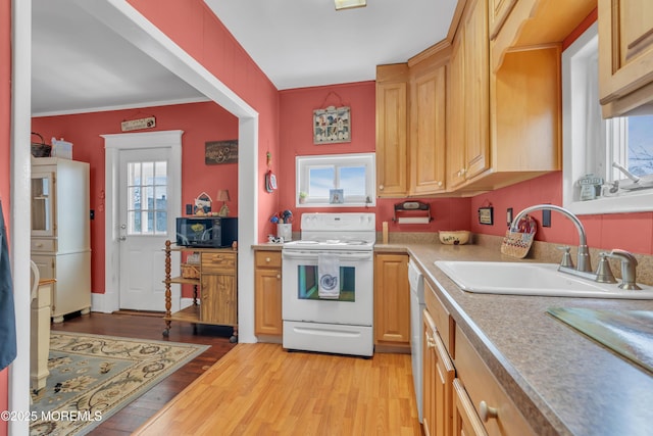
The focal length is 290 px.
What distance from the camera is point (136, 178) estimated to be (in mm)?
3635

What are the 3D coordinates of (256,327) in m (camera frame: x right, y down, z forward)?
(-0.64, 1.00, 2.68)

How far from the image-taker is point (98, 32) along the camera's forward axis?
7.13 ft

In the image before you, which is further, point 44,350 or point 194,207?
point 194,207

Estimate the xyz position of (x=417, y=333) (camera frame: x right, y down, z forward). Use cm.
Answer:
(51, 65, 165)

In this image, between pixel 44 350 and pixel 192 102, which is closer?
pixel 44 350

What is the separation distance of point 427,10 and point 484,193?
4.80 ft

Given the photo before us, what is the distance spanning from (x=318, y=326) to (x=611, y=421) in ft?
7.45

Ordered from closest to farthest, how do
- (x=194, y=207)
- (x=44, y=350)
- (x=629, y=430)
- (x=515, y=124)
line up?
(x=629, y=430)
(x=515, y=124)
(x=44, y=350)
(x=194, y=207)

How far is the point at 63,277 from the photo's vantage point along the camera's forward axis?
3293mm

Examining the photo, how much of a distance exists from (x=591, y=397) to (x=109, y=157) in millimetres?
4488

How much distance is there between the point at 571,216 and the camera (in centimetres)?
105

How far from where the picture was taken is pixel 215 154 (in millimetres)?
3393

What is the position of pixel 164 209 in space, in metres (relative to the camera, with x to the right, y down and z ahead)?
(-1.96, -0.10, 3.55)

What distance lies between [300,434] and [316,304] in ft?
3.32

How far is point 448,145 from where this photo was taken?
7.63 ft

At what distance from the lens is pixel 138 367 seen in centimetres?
225

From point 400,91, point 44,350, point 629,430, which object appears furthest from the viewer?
point 400,91

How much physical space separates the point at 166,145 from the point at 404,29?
2.86 m

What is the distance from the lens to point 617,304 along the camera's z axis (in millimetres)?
787

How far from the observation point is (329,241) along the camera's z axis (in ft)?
9.53

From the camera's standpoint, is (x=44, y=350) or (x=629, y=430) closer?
(x=629, y=430)

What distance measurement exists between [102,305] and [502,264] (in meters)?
4.26
